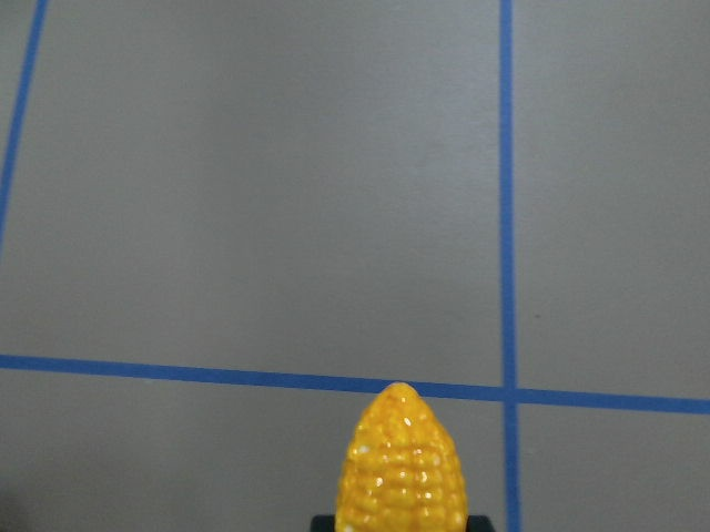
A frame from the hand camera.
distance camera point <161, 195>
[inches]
16 inches
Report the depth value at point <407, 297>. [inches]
15 inches
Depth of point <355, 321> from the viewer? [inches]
15 inches
